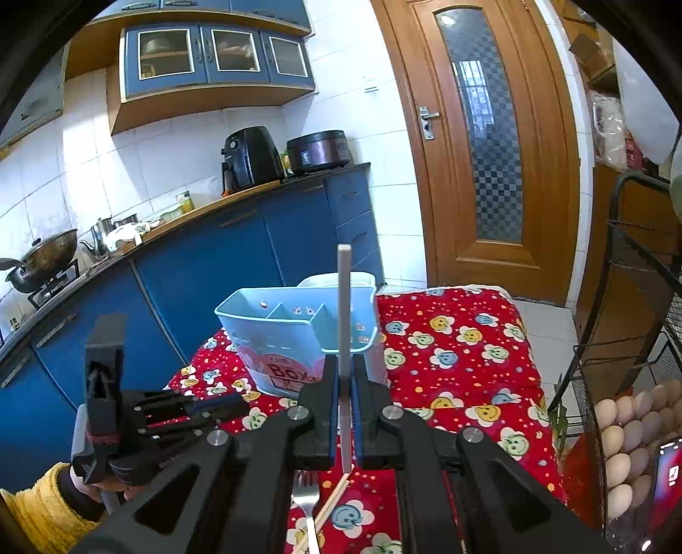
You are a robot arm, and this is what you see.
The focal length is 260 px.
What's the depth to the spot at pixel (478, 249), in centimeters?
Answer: 125.7 centimeters
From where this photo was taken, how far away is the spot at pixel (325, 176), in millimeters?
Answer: 1076 millimeters
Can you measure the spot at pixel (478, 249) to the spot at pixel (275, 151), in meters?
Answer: 1.129 meters
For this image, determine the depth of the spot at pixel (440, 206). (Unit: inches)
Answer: 49.4 inches
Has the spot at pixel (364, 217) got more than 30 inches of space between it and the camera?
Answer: yes
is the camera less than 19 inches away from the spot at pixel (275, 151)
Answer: no
